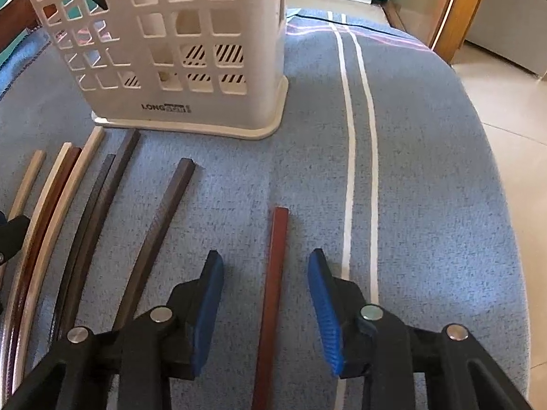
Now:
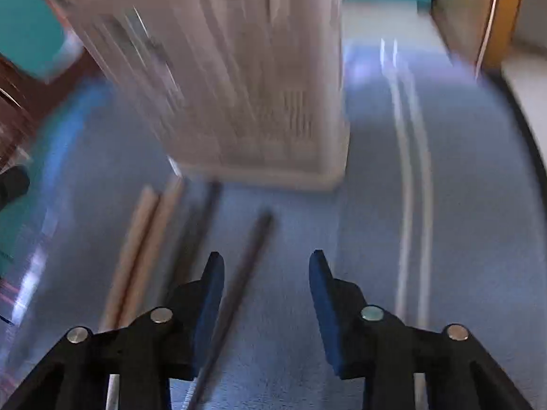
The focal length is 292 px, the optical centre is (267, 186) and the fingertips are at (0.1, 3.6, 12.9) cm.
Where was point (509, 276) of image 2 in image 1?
[469, 242]
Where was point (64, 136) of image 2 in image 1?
out of view
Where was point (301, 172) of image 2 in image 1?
[230, 119]
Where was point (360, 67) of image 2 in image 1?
[305, 25]
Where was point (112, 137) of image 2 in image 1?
[40, 92]
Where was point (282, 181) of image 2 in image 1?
[208, 129]
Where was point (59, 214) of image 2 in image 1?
out of view
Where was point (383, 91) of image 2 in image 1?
[329, 46]
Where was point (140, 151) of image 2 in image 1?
[65, 103]
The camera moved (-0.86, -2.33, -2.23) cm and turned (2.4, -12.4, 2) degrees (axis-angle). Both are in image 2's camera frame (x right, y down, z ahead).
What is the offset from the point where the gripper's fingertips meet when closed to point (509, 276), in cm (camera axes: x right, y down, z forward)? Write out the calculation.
Same point in image 1: (469, 242)
Lens distortion: too large to triangulate
Depth by eye ≈ 12.3 cm
Right of the camera ≈ 14.5 cm
Down from the camera ≈ 5.4 cm
From the fingertips = (right, down, depth) - fingertips = (14.5, 5.4, 12.3) - (0.1, 3.6, 12.9) = (14.4, 1.8, -0.6) cm
Would closing now pinch that exact spot? no
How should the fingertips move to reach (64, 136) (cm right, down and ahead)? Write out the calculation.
Same point in image 1: out of view, so can't triangulate
Depth by eye ≈ 25.4 cm
Right of the camera ≈ -21.9 cm
Down from the camera ≈ -5.4 cm
From the fingertips = (right, down, depth) - fingertips = (-21.9, -5.4, 25.4) - (0.1, 3.6, 12.9) = (-22.0, -9.0, 12.5) cm
Would closing now pinch that exact spot? no
